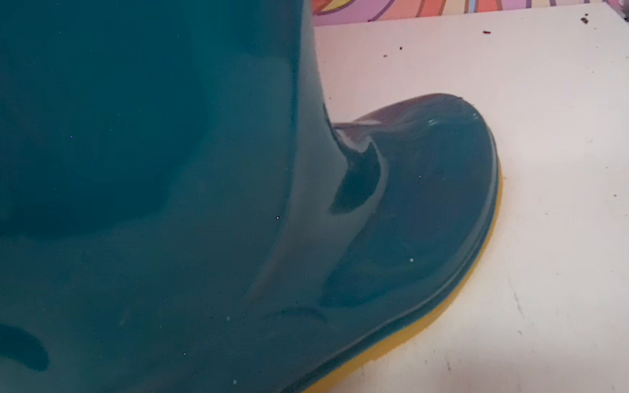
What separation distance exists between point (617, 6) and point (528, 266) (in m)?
0.318

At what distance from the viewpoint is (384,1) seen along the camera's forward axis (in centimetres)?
40.8

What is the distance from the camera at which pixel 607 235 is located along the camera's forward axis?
0.760 feet

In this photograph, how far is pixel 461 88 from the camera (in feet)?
1.038

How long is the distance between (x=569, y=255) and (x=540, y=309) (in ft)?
0.114

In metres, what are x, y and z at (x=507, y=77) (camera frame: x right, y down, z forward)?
(0.132, -0.076, 0.323)

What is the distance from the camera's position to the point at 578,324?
0.202 meters

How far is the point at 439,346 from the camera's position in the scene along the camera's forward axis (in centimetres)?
20.0

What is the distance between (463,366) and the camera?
19.4 cm

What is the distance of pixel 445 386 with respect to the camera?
18.9cm

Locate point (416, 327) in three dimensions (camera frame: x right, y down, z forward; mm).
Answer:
(43, 51, 202)

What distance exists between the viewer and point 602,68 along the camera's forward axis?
0.322 metres

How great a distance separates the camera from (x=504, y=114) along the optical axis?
11.72 inches

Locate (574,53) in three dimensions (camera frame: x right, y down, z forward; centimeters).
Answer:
(18.6, -9.6, 33.6)
